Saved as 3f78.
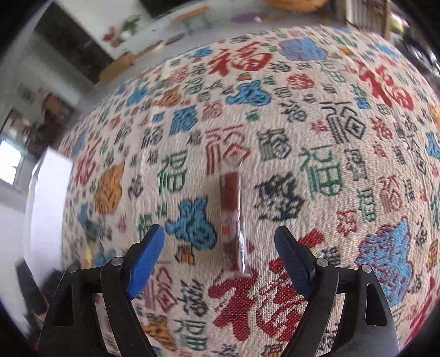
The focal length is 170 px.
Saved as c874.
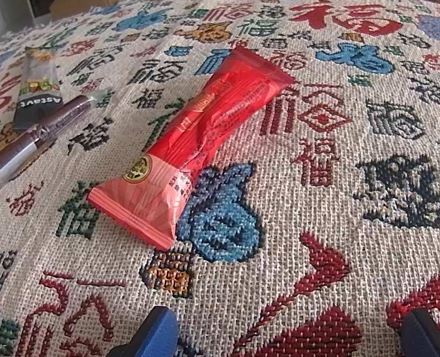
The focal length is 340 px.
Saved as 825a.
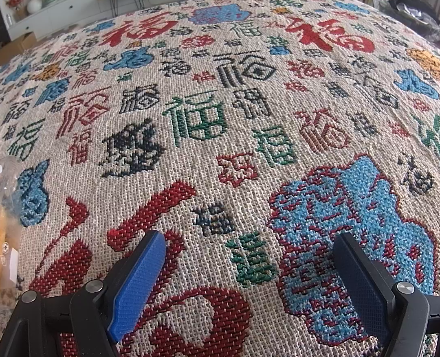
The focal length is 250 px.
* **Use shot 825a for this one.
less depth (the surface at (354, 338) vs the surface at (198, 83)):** The surface at (354, 338).
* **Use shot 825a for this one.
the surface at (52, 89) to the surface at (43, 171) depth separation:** 7.6cm.
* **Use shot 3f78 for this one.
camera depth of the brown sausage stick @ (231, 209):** 15.0cm.
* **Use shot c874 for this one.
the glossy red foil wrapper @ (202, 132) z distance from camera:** 15.9cm.
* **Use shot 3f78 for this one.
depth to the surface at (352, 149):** 13.7cm.
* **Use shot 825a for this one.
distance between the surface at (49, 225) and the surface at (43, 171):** 5.1cm.
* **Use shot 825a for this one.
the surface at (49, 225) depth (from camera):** 13.2cm.
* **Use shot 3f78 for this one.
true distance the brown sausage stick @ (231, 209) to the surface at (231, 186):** 2.2cm.
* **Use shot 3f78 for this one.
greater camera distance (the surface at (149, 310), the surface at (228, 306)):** The surface at (149, 310).
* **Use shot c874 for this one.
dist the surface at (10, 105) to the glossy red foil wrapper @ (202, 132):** 25.1cm.
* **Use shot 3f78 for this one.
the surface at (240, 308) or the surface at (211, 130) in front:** The surface at (240, 308).
